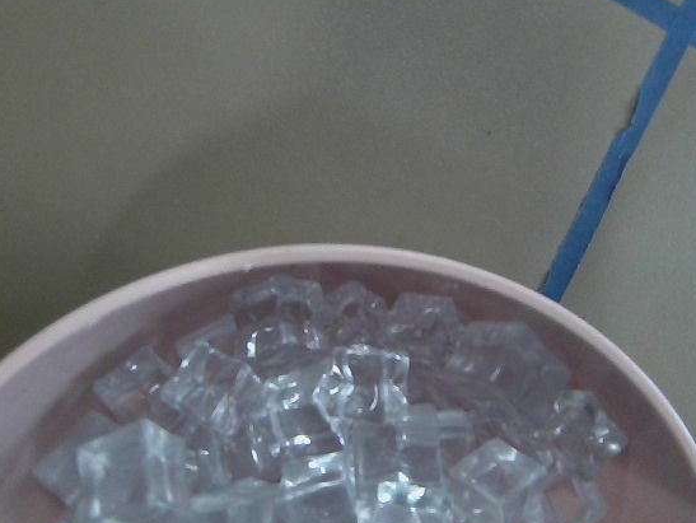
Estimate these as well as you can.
### What's the camera depth reading for the point at (556, 104)? Roughly is fine.
It's 22 cm away.

### If I drew a straight line from the pink bowl @ (336, 257) to the ice @ (336, 430), how long would it be? Roughly is fine.
About 7 cm, straight-line.

### Estimate the camera's range to the pink bowl @ (336, 257). Roughly is fine.
Approximately 12 cm.

### From the camera, how far is the ice @ (336, 430)? Roughly is fine.
That's 17 cm.

### How far into the scene is the point at (426, 410), counting from the camera? Roughly is fine.
It's roughly 17 cm from the lens.

### Tell me how far into the scene the point at (213, 430) sits, measured from the camera. Roughly is fine.
Maybe 16 cm.

### What's the camera's distance to the point at (552, 323)? Roughly is fine.
Its depth is about 13 cm.

